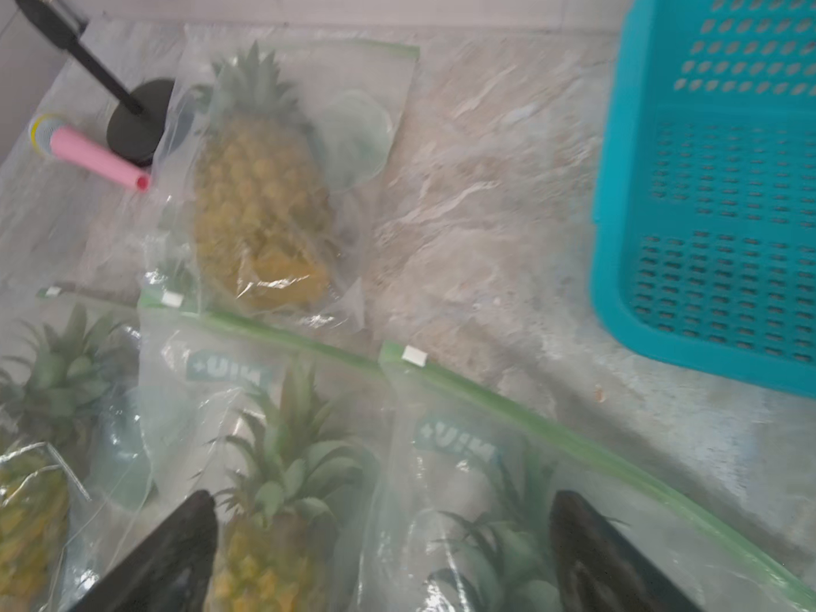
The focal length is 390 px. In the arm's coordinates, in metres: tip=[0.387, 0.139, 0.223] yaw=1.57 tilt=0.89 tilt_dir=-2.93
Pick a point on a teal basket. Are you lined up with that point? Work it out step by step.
Teal basket: pixel (774, 195)
Going straight down, the gripper lands at: (455, 479)
Offset right in the picture ≈ 0.246 m
Offset up in the picture ≈ 0.182 m
Picture right, in the arm's axes = (cos(yaw), sin(yaw)) = (cos(1.57), sin(1.57)) = (0.001, 1.000)
Picture up, in the arm's axes = (-sin(yaw), cos(yaw)) = (-1.000, 0.001)
Move = offset right × picture right + offset up × picture up = 0.246 × (0.001, 1.000) + 0.182 × (-1.000, 0.001) = (-0.182, 0.246) m
New position = tip + move = (0.387, 0.139) + (-0.182, 0.246) = (0.205, 0.385) m
Distance to move = √((-0.182)² + 0.246²) = 0.306 m
Lined up (within 0.02 m)? 0.306 ≥ 0.02, so no
